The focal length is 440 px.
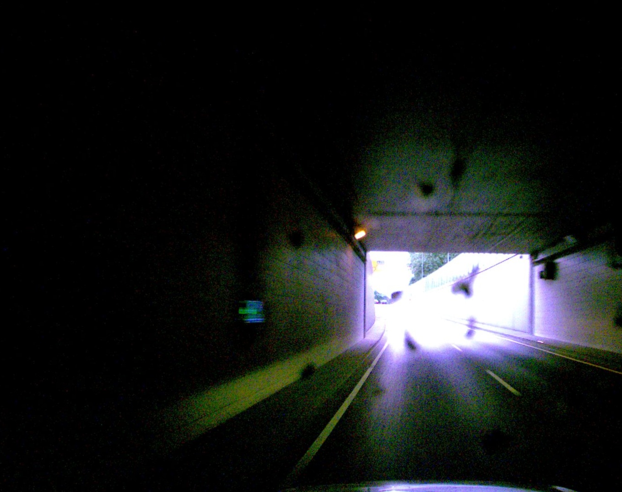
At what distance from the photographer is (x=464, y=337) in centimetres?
2328

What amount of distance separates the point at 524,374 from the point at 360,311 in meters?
11.6

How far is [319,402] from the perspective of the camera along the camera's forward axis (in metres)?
7.35

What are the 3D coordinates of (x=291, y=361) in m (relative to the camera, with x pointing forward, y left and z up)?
(8.74, 0.41, -2.20)

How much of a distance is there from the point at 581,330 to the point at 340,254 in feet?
31.4

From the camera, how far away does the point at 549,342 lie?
52.6 feet

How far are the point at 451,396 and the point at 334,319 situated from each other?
626 centimetres

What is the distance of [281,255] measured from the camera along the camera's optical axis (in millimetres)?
8298

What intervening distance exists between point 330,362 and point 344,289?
3.80m

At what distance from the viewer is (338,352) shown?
1403cm

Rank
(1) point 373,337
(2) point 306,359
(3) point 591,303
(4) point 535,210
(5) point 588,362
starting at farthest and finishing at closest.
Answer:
(1) point 373,337, (3) point 591,303, (4) point 535,210, (5) point 588,362, (2) point 306,359

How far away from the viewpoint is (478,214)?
14.0 m

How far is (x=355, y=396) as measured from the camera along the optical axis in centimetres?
801

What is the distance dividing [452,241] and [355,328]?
5857mm

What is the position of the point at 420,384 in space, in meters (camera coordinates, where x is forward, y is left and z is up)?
(8.84, -2.22, -2.83)

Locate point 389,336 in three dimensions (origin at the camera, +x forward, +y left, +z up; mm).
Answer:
(27281, -4739, -5497)

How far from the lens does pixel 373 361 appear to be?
13658 millimetres

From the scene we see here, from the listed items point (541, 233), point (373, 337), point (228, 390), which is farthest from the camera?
point (373, 337)

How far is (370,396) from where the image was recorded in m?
7.81

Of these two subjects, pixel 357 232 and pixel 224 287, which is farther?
pixel 357 232

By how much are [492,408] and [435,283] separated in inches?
2576

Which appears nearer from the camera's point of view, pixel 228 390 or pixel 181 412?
pixel 181 412

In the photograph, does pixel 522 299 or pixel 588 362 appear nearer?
pixel 588 362
